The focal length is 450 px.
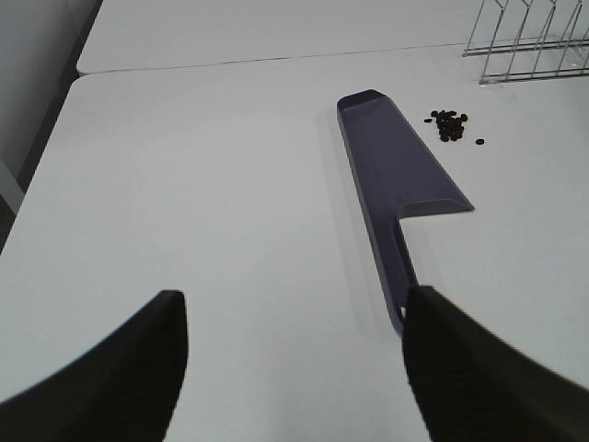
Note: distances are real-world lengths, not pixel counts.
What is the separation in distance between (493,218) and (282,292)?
9.14 inches

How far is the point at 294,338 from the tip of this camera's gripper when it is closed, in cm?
28.0

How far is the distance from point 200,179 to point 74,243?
14.7 centimetres

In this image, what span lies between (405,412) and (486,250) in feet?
0.591

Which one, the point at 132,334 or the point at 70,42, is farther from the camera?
the point at 70,42

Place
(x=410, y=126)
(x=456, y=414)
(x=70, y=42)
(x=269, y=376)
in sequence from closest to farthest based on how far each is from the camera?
1. (x=456, y=414)
2. (x=269, y=376)
3. (x=410, y=126)
4. (x=70, y=42)

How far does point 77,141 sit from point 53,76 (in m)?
0.208

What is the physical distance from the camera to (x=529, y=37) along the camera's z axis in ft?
2.325

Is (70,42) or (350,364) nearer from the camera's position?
(350,364)

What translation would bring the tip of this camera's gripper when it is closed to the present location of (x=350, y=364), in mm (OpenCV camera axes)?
(47, 101, 250)

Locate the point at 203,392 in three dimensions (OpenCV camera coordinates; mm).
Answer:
(-70, 151, 361)

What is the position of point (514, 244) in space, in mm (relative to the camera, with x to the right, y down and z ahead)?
(216, 42, 446)

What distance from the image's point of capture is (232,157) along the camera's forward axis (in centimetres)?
55.0

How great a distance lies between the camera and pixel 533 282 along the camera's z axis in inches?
16.40

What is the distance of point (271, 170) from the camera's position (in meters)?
0.531

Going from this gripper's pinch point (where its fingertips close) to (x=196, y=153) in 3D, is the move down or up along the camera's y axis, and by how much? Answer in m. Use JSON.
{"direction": "up", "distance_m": 0.090}

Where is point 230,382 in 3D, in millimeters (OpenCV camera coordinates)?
(-50, 145, 365)

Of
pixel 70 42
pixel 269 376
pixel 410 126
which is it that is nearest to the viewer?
pixel 269 376

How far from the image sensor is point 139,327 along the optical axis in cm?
9.5

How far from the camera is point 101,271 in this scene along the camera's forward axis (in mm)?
446

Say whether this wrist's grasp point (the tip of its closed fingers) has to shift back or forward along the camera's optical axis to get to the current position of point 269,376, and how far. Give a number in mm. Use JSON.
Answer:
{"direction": "forward", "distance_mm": 246}

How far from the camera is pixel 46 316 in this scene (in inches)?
16.33

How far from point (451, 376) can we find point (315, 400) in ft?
0.942

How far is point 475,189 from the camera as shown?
500mm

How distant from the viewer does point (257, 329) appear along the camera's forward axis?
1.297ft

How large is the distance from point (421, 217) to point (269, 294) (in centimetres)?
17.9
